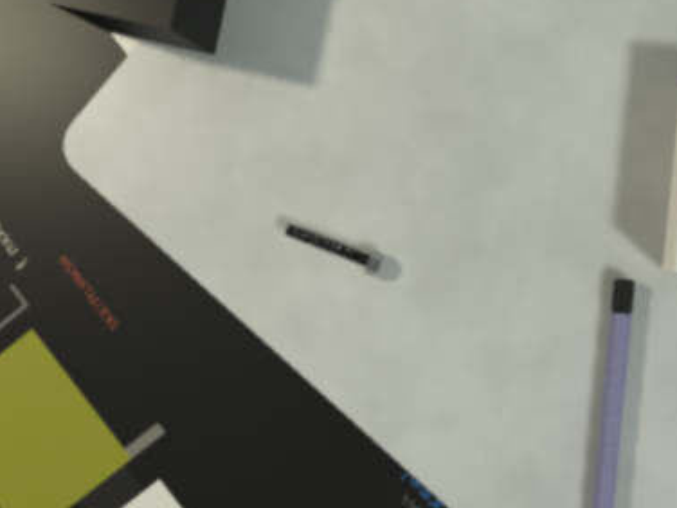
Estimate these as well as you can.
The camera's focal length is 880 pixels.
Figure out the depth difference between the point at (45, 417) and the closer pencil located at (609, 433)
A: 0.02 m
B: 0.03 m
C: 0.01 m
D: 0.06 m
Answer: D
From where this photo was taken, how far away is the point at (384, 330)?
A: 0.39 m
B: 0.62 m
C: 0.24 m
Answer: A
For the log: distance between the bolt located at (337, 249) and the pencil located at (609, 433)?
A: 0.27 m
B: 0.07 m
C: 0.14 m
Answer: C
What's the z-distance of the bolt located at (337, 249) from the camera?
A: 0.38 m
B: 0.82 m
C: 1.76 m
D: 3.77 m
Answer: A
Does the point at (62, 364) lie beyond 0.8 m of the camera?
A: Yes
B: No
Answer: B
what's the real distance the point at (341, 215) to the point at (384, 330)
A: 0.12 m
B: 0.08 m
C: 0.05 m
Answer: C
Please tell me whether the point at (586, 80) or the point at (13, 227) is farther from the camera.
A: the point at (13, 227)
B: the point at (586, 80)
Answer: A
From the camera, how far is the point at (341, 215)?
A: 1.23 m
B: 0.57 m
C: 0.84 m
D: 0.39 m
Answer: D
